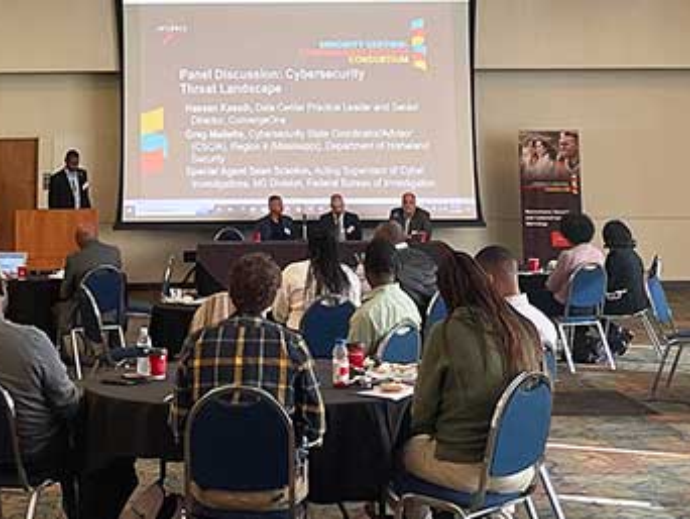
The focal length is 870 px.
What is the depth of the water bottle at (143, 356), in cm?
316.5
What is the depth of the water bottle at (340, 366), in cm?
303.7
